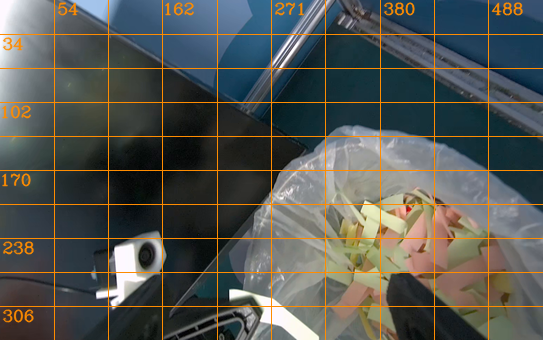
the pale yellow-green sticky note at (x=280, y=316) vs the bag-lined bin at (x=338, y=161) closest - The pale yellow-green sticky note
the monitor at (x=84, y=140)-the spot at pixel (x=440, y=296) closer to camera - The monitor at (x=84, y=140)
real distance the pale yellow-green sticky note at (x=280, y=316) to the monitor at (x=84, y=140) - 22.6 centimeters
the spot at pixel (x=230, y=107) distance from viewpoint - 24.7 centimeters
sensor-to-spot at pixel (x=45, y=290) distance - 32.5 centimeters
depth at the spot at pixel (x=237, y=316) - 19.4 centimeters
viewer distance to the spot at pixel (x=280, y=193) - 25.4 centimeters
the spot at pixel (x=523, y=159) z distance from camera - 31.7 centimeters
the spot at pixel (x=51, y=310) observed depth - 35.6 centimeters
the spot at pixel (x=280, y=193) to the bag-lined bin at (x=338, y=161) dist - 7.0 centimeters
